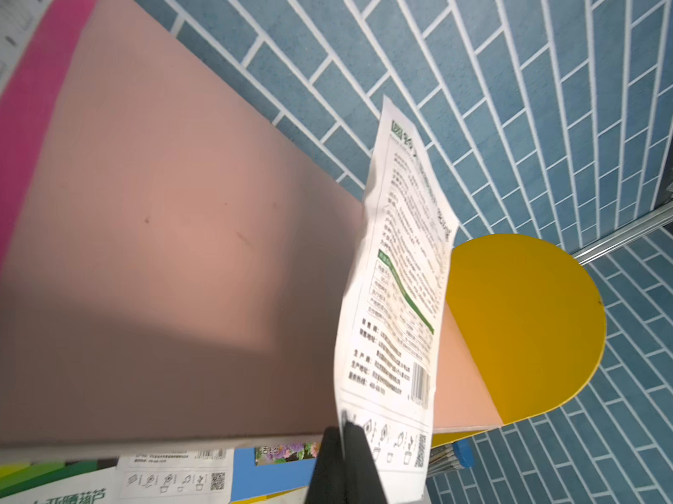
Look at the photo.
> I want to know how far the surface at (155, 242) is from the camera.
3.7 in
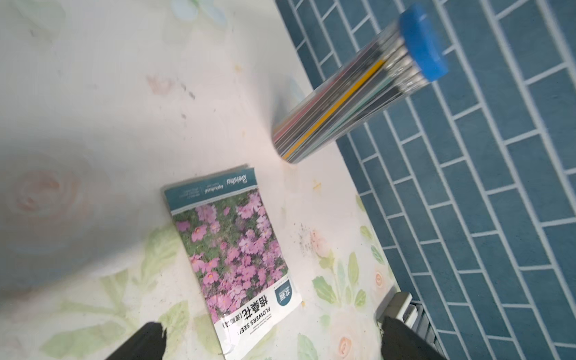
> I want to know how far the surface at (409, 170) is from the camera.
18.1 in
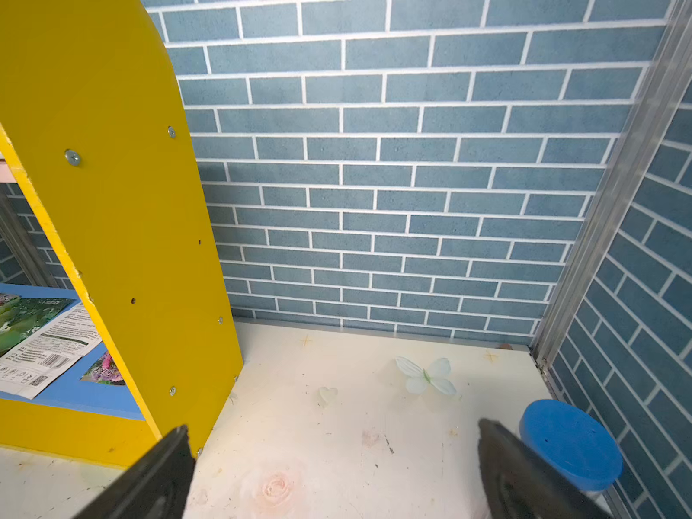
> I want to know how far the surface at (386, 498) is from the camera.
15.4 in
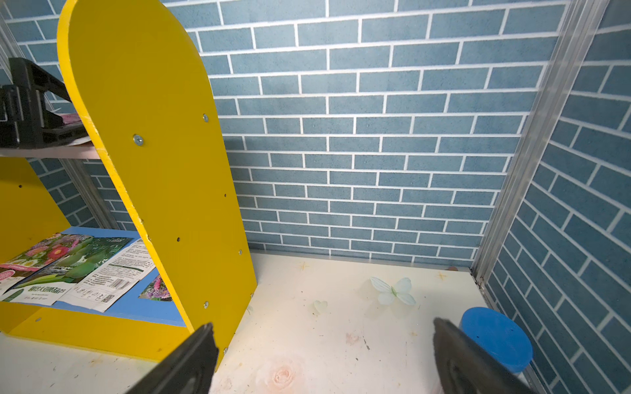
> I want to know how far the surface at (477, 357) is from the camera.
2.8 in
